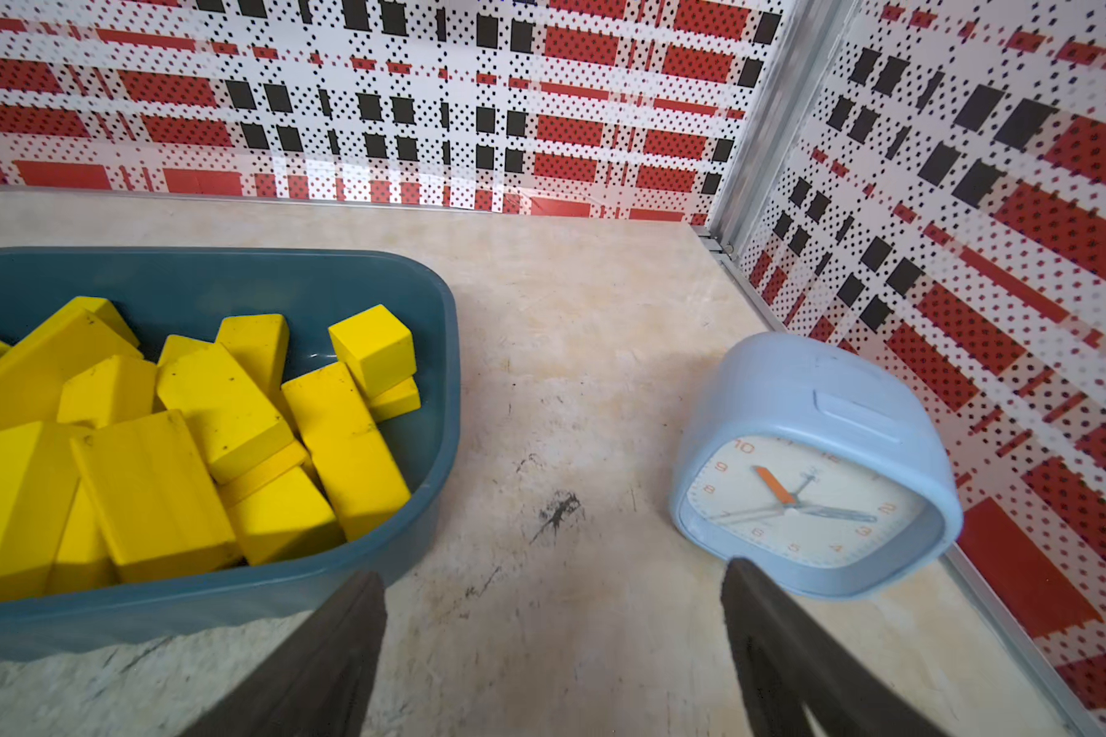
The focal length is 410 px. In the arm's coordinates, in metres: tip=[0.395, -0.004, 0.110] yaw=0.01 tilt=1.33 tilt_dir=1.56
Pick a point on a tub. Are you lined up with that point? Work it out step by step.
Tub: pixel (213, 281)
Going straight down, the gripper lands at: (522, 710)
Gap right in the image: about -0.175 m
Gap up in the image: about 0.147 m
Image right, in the arm's axes = (cos(yaw), sin(yaw)) = (cos(0.01), sin(0.01)) = (1.000, 0.010)
Image up, in the arm's axes = (-sin(yaw), cos(yaw)) = (-0.010, 1.000)
Move = gap right * image right + gap up * image up = -0.175 * (1.000, 0.010) + 0.147 * (-0.010, 1.000) = (-0.176, 0.145) m
Target = tip + move = (0.395, -0.004) + (-0.176, 0.145) = (0.219, 0.141) m
Length of the move = sqrt((-0.176)^2 + 0.145^2) = 0.228 m
Lined up (within 0.02 m)? 0.228 >= 0.02, so no
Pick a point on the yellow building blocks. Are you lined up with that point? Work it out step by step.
Yellow building blocks: pixel (148, 446)
Going straight down, the gripper lands at: (522, 710)
Gap right in the image: about -0.146 m
Gap up in the image: about 0.056 m
Image right, in the arm's axes = (cos(yaw), sin(yaw)) = (cos(0.01), sin(0.01)) = (1.000, 0.010)
Image up, in the arm's axes = (-sin(yaw), cos(yaw)) = (-0.010, 1.000)
Move = gap right * image right + gap up * image up = -0.146 * (1.000, 0.010) + 0.056 * (-0.010, 1.000) = (-0.147, 0.055) m
Target = tip + move = (0.395, -0.004) + (-0.147, 0.055) = (0.248, 0.051) m
Length of the move = sqrt((-0.147)^2 + 0.055^2) = 0.157 m
Lined up (within 0.02 m)? 0.157 >= 0.02, so no
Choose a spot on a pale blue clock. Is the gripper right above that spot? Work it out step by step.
Pale blue clock: pixel (813, 472)
Going straight down, the gripper lands at: (522, 710)
Gap right in the image: about 0.108 m
Gap up in the image: about 0.061 m
Image right, in the arm's axes = (cos(yaw), sin(yaw)) = (cos(0.01), sin(0.01)) = (1.000, 0.010)
Image up, in the arm's axes = (-sin(yaw), cos(yaw)) = (-0.010, 1.000)
Move = gap right * image right + gap up * image up = 0.108 * (1.000, 0.010) + 0.061 * (-0.010, 1.000) = (0.107, 0.062) m
Target = tip + move = (0.395, -0.004) + (0.107, 0.062) = (0.502, 0.058) m
Length of the move = sqrt(0.107^2 + 0.062^2) = 0.124 m
Lined up (within 0.02 m)? 0.124 >= 0.02, so no
